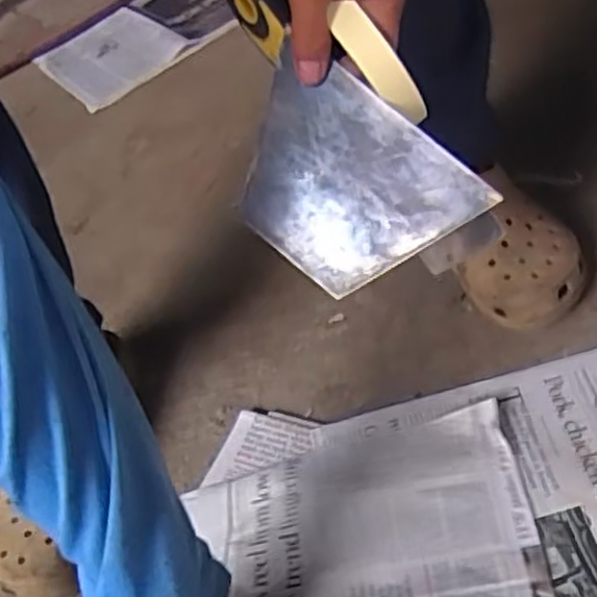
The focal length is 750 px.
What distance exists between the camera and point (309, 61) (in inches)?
15.89

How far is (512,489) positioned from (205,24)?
3.292 ft

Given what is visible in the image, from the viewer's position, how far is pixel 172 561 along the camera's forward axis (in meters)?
0.38

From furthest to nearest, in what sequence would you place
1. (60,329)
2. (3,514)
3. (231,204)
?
(231,204), (3,514), (60,329)

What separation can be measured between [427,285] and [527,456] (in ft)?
0.73

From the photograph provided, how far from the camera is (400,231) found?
1.351 ft

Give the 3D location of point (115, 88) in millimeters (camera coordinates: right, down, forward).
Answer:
(-289, -332, 1253)

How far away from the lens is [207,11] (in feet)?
4.35

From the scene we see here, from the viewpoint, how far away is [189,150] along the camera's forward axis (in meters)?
1.03

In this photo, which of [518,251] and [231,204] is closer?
[518,251]

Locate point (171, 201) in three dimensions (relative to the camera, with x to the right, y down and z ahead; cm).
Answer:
(-15.5, -11.7, 95.1)

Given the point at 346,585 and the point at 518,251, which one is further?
the point at 518,251

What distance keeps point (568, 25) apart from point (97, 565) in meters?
0.85

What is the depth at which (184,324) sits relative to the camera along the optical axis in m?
0.79

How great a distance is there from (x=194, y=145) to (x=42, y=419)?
2.478 ft

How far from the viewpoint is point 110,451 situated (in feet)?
1.16

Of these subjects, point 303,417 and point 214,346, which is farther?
point 214,346

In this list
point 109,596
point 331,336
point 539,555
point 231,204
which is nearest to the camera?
point 109,596

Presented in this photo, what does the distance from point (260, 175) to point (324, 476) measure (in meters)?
0.26

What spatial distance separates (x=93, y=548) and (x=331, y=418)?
0.29m

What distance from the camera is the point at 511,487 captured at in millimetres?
526

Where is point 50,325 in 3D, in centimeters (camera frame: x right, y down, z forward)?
(-10.5, 1.2, 32.7)

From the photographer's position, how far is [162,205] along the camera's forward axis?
37.37 inches
